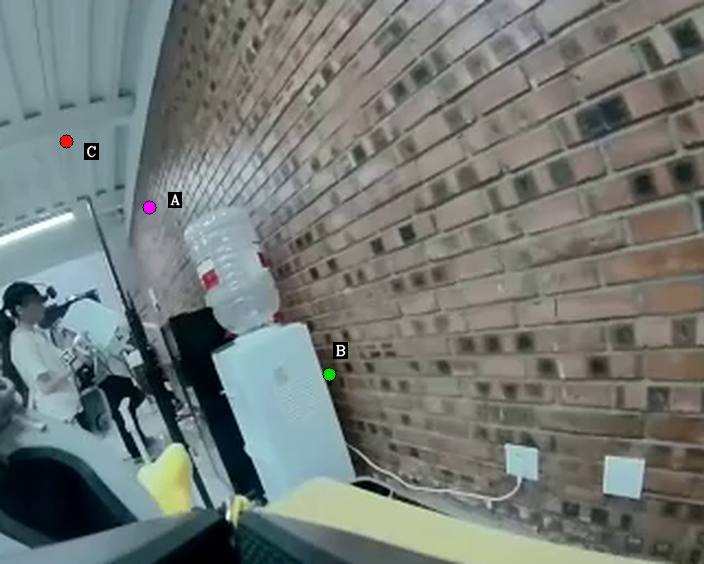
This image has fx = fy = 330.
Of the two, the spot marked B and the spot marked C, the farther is the spot marked C.
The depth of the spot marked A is 2.5 m.
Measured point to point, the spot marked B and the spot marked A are 2.2 m apart.
